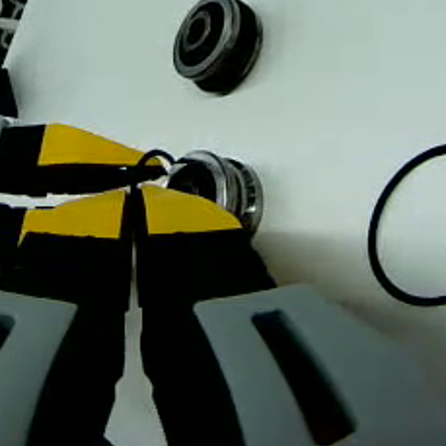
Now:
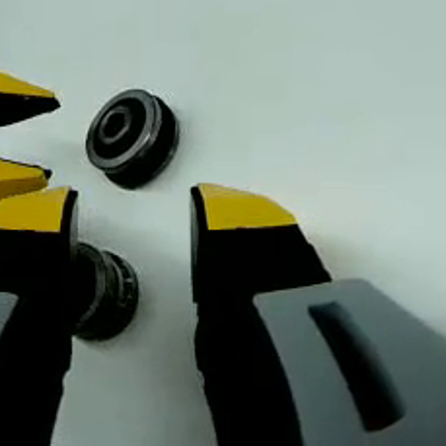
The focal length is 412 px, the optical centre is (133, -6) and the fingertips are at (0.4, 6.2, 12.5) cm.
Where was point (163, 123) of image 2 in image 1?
[243, 19]
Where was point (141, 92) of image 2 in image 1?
out of view
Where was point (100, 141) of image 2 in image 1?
[185, 50]
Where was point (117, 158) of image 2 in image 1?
[204, 62]
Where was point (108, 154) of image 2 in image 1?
[194, 61]
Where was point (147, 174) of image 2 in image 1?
[237, 74]
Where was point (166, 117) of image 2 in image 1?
[245, 14]
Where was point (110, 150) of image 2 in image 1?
[195, 56]
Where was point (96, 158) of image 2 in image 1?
[183, 68]
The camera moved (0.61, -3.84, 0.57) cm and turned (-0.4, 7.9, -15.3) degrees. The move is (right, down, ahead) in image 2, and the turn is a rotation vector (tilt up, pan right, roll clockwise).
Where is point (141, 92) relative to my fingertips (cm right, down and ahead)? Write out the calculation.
Same point in image 1: out of view, so can't triangulate
Depth by eye ≈ 18.4 cm
Right of the camera = (x − centre x) × depth / focal length = (141 − 133) × 18.4 / 412 = 0.4 cm
Down from the camera = (y − centre y) × depth / focal length = (92 − (-6)) × 18.4 / 412 = 4.4 cm
Offset = (right, down, depth) − fingertips = (0.4, 4.4, 18.4) − (0.4, 6.2, 12.5) = (0.0, -1.8, 5.9) cm
If I closed now, would that point be between the fingertips? no
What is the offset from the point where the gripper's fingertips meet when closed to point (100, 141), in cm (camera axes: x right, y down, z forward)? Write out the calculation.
Same point in image 1: (185, 50)
Lens distortion: small
Without the rotation = (185, 50) rotated by (0.4, -7.9, 15.3) degrees = (112, 51)
Disparity in y = 51 − 141 = -90 px
Pixels from centre = 51 − (-6) = 57 px
Depth = (focal length × move down − pixels from centre × move ahead) / disparity = (412 × (-3.84) − 57 × 0.57) / (-90) = (-1582.08 − 32.49) / (-90) = -1614.57 / (-90) = 17.9 cm
Right of the camera ≈ -1.5 cm
Down from the camera ≈ 6.7 cm
Offset = (right, down, depth) − fingertips = (-1.5, 6.7, 17.9) − (0.4, 6.2, 12.5) = (-1.9, 0.5, 5.4) cm
If I closed now, would that point be between the fingertips? no
